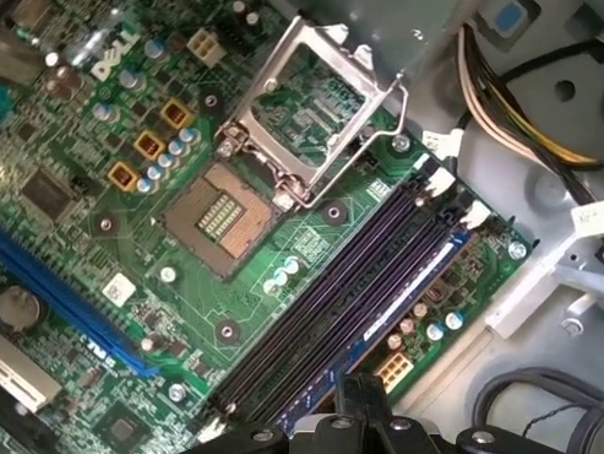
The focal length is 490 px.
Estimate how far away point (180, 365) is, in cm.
23.0
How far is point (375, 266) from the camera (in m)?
0.219
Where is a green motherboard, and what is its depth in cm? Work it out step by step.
Location: (72, 178)
Opposite edges: (6, 119), (267, 329)
Size in pixels = sqrt((267 - 6)**2 + (329 - 119)**2) = 335 px
Physical size ~ 15.3 cm
Depth = focal length * physical size / size in pixels = 490 * 15.3 / 335 = 22.4 cm
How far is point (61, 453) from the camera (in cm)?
23.3
